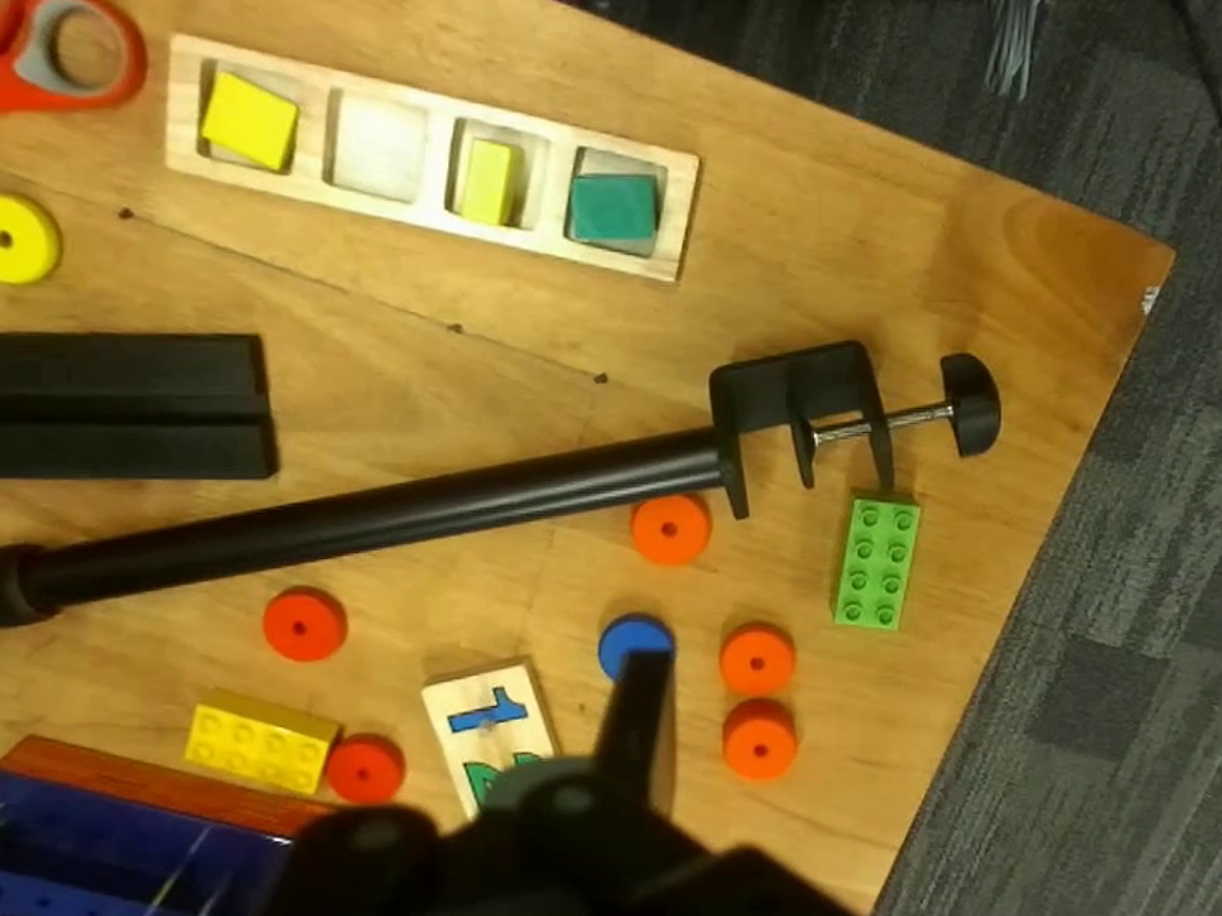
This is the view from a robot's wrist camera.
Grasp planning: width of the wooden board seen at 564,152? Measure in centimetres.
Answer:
5.4
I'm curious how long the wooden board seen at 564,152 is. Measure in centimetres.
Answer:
21.7
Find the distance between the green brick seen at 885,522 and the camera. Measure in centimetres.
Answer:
51.5
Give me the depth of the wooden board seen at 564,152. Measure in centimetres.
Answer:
46.4
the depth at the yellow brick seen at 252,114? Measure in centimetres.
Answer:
45.1
